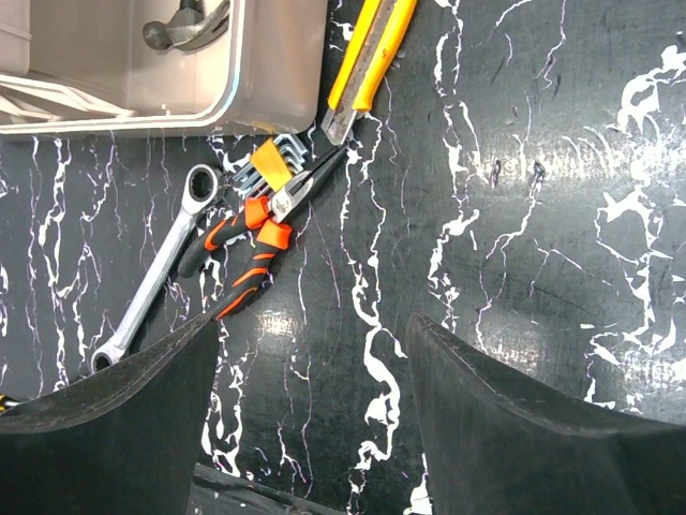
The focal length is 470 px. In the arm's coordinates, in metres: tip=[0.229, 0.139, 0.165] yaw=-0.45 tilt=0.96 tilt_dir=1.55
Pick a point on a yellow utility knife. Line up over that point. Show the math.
Yellow utility knife: pixel (364, 45)
Going straight down, the gripper lands at: (429, 282)
Offset right in the picture ≈ -0.034 m
Offset up in the picture ≈ 0.144 m
Picture right, in the arm's axes = (cos(yaw), sin(yaw)) = (cos(-0.45), sin(-0.45)) = (0.900, -0.435)
Picture up, in the arm's axes = (-sin(yaw), cos(yaw)) = (0.435, 0.900)
Move = offset right × picture right + offset up × picture up = -0.034 × (0.900, -0.435) + 0.144 × (0.435, 0.900) = (0.032, 0.144) m
Target = tip + move = (0.229, 0.139) + (0.032, 0.144) = (0.261, 0.283) m
Length of the move = √(0.032² + 0.144²) = 0.148 m
Lined up before the move (within 0.02 m)? 0.148 ≥ 0.02, so no
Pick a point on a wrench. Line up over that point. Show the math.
Wrench: pixel (204, 188)
Going straight down, the gripper lands at: (429, 282)
Offset right in the picture ≈ -0.177 m
Offset up in the picture ≈ 0.069 m
Picture right, in the arm's axes = (cos(yaw), sin(yaw)) = (cos(-0.45), sin(-0.45)) = (0.900, -0.435)
Picture up, in the arm's axes = (-sin(yaw), cos(yaw)) = (0.435, 0.900)
Move = offset right × picture right + offset up × picture up = -0.177 × (0.900, -0.435) + 0.069 × (0.435, 0.900) = (-0.129, 0.139) m
Target = tip + move = (0.229, 0.139) + (-0.129, 0.139) = (0.100, 0.278) m
Length of the move = √((-0.129)² + 0.139²) = 0.190 m
Lined up before the move (within 0.02 m)? 0.190 ≥ 0.02, so no
